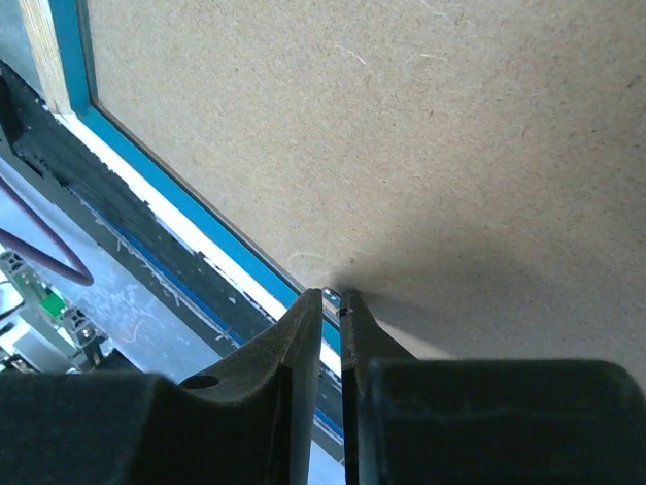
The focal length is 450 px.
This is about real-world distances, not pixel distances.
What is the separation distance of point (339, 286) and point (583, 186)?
0.323ft

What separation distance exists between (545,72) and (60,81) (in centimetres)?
17.7

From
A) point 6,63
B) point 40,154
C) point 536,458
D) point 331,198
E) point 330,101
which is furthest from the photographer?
point 40,154

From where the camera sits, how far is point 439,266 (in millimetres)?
127

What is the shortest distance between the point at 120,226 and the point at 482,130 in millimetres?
241

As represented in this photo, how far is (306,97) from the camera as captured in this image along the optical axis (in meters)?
0.116

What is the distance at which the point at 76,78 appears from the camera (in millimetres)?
178

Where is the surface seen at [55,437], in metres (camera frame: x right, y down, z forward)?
(-0.018, 0.013, 0.032)

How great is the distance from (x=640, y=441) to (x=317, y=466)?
0.371 m

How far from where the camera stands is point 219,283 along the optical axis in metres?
0.240

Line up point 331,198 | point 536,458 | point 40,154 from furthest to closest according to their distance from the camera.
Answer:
point 40,154, point 331,198, point 536,458

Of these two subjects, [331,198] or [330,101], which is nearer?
[330,101]

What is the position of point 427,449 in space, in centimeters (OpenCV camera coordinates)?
(0.7, 1.4, 2.9)

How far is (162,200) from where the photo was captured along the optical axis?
200 mm

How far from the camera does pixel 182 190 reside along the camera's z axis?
0.650 ft

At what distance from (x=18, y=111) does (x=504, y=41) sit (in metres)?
0.272

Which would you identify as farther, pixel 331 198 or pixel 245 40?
pixel 331 198

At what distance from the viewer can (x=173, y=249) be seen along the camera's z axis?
0.813 ft

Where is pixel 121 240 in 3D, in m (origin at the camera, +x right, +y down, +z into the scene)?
(-0.126, -0.001, 0.287)

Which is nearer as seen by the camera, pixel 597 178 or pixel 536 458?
pixel 536 458

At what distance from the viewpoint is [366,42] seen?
0.095m

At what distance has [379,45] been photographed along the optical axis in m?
0.094
